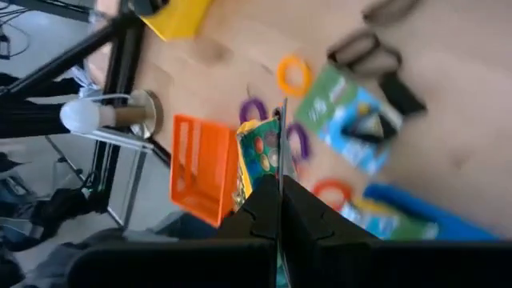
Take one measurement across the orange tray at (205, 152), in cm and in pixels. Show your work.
True size ~ 15.7 cm
Edge pixels: (201, 218), (206, 121)
Apparent size = sqrt((206 - 201)**2 + (218 - 121)**2) = 97 px
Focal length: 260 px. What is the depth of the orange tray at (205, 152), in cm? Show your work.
Depth = focal length * true size / apparent size = 260 * 15.7 / 97 = 42.1 cm
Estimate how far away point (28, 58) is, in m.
1.88
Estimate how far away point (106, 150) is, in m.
0.61
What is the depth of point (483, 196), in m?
0.25
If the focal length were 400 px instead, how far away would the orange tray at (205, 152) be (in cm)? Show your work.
Depth = focal length * true size / apparent size = 400 * 15.7 / 97 = 64.7 cm
